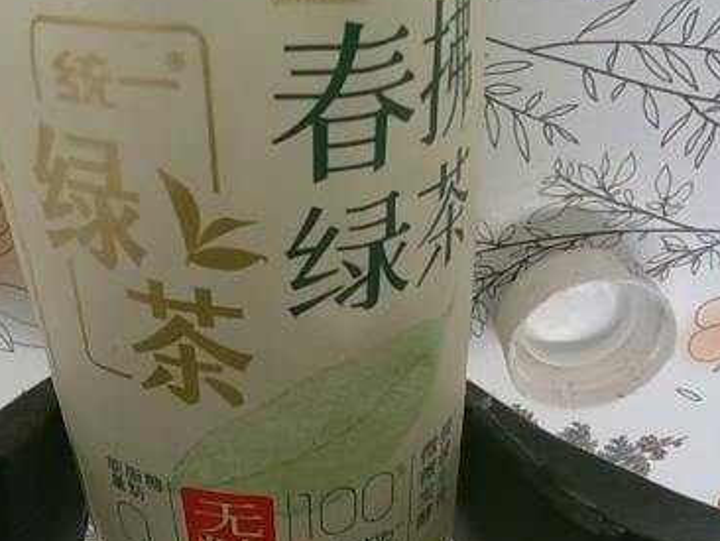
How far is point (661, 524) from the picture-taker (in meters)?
0.079

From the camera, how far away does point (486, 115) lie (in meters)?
0.131

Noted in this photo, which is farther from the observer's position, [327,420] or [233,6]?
[327,420]

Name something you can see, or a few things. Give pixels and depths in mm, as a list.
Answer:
- pale-label bottle [227, 187]: 73 mm
- white cap [589, 331]: 158 mm

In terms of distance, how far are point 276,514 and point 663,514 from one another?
0.143 feet

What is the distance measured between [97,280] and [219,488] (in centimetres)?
3.0

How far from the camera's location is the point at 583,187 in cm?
14.1

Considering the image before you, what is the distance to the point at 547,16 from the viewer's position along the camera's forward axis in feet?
0.404

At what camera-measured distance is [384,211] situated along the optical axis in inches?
3.10

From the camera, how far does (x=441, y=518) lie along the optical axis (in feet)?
0.381

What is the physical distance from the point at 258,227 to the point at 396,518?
1.95 inches

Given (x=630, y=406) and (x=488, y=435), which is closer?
(x=488, y=435)

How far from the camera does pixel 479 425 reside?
0.114 meters

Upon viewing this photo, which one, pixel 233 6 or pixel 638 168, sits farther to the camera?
pixel 638 168

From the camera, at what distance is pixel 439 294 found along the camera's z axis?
9.1cm

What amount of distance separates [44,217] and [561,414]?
0.126 m

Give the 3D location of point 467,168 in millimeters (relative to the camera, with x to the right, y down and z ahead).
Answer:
(12, -11, 88)

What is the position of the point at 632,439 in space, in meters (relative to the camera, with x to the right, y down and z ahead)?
(0.060, 0.038, 0.178)
